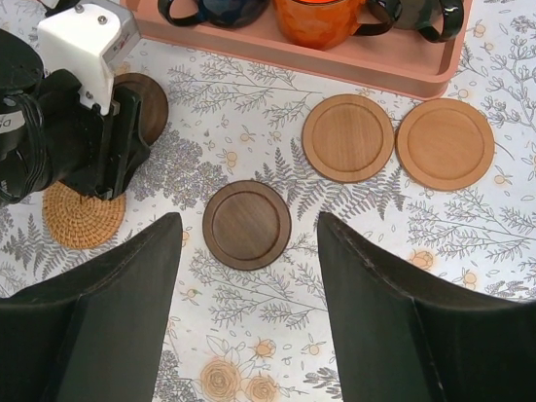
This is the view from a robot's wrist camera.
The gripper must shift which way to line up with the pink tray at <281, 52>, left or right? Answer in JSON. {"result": "right"}
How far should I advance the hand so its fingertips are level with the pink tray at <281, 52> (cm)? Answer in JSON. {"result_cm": 24.9}
